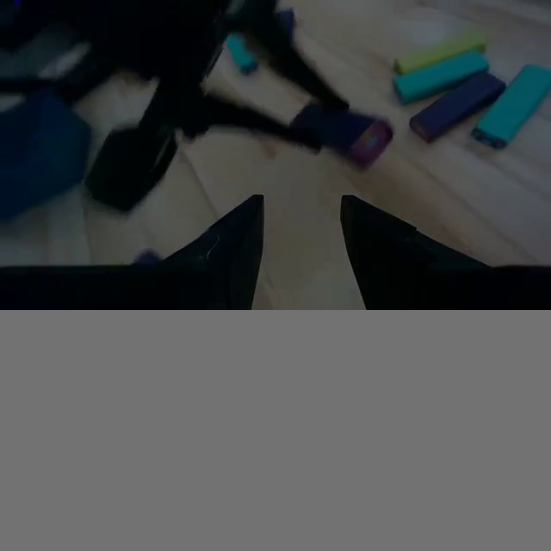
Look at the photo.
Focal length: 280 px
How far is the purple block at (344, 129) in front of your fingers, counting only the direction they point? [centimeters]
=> 4 cm
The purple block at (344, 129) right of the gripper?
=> yes
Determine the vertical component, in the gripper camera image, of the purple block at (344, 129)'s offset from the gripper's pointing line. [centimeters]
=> 2 cm up
